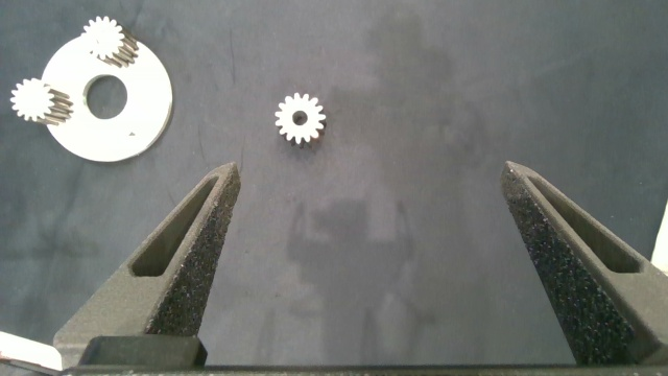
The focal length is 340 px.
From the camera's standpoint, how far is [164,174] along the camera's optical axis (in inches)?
14.49

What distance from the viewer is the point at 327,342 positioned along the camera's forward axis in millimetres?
363

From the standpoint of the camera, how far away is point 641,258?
8.0 centimetres

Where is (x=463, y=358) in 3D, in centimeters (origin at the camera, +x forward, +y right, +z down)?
(36.2, 13.5, 18.3)

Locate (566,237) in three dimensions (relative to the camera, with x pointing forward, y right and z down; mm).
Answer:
(88, 60, 13)

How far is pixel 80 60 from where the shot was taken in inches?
14.07

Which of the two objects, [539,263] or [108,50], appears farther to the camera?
[108,50]

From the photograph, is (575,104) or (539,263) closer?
(539,263)

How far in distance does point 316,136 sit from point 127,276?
27.1cm

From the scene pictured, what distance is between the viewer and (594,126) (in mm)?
365

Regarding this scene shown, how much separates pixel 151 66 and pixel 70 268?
23.9 cm

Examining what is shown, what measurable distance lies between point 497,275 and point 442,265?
0.199 feet

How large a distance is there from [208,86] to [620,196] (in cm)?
46.4

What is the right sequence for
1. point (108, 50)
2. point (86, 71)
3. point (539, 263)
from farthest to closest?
point (86, 71) → point (108, 50) → point (539, 263)

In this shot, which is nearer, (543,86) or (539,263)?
(539,263)

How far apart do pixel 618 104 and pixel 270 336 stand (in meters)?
0.45

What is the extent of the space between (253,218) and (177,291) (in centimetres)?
29.3

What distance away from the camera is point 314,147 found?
367mm

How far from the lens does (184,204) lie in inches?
3.91

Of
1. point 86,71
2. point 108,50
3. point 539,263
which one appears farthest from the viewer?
point 86,71

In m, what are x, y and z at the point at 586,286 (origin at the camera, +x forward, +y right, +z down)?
(0.080, 0.059, 0.023)

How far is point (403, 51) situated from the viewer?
0.37m

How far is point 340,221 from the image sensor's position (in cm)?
36.5
